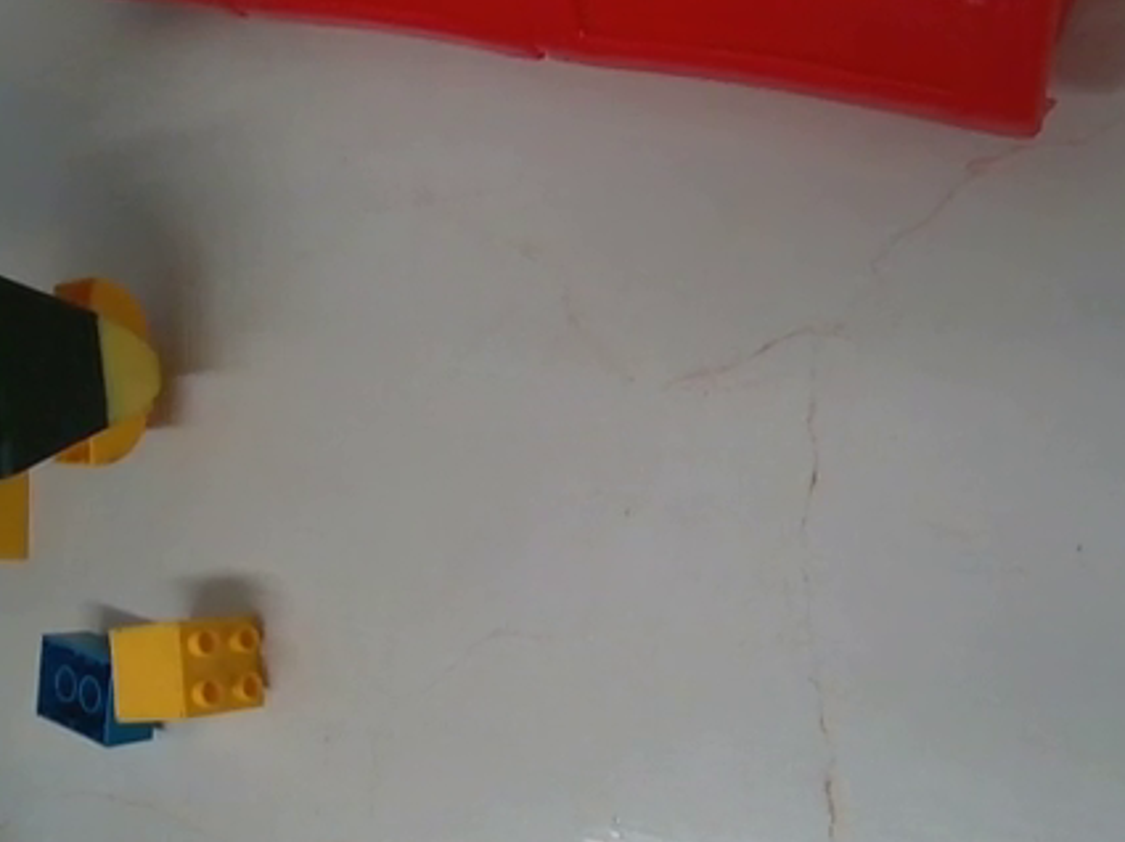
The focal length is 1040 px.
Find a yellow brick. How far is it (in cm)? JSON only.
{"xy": [189, 668], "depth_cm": 33.2}
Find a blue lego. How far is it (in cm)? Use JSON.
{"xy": [78, 700], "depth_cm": 38.0}
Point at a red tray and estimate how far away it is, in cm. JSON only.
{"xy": [948, 33], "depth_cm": 18.9}
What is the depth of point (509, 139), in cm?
29.6
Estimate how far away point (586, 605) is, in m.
0.281
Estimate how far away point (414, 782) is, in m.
0.316
